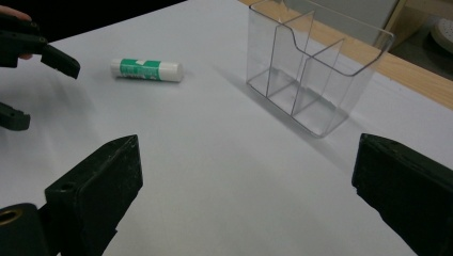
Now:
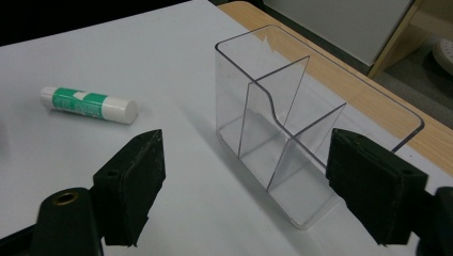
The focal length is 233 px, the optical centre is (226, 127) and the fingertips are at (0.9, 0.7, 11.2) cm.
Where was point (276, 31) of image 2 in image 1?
out of view
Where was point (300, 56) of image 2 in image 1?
[308, 10]
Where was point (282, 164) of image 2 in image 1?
[300, 98]
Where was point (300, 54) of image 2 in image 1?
[308, 9]
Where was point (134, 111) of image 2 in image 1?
[181, 73]
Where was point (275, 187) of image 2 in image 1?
[297, 113]
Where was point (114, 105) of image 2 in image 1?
[168, 67]
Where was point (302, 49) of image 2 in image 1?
[309, 6]
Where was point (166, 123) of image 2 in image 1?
[205, 81]
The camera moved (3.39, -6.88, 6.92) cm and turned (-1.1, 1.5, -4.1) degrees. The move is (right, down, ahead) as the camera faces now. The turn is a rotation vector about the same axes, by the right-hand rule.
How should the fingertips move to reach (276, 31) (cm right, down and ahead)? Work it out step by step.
Match in image 1: out of view, so can't triangulate
Estimated depth ≈ 19.2 cm
Right of the camera = (x - centre x) × depth / focal length = (276 - 226) × 19.2 / 233 = 4.1 cm
Down from the camera = (y - centre y) × depth / focal length = (31 - 127) × 19.2 / 233 = -7.9 cm
Offset = (right, down, depth) - fingertips = (4.1, -7.9, 19.2) - (0.9, 0.7, 11.2) = (3.2, -8.6, 8.0) cm
Between the fingers? no
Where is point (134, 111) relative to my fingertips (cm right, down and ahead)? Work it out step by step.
Match in image 1: (181, 73)
Lens distortion: small
Without the rotation = (181, 73) rotated by (1.1, -1.5, 4.1) degrees = (179, 65)
Parallax in y = 65 - 111 = -46 px
Pixels from centre = 65 - 127 = -62 px
Depth = (focal length × move down - pixels from centre × move ahead) / parallax = (233 × (-6.88) - (-62) × 6.92) / (-46) = (-1603.04 - (-429.04)) / (-46) = -1174 / (-46) = 25.5 cm
Right of the camera = (x - centre x) × depth / focal length = (134 - 226) × 25.5 / 233 = -10.1 cm
Down from the camera = (y - centre y) × depth / focal length = (111 - 127) × 25.5 / 233 = -1.8 cm
Offset = (right, down, depth) - fingertips = (-10.1, -1.8, 25.5) - (0.9, 0.7, 11.2) = (-11.0, -2.5, 14.3) cm
Between the fingers? no
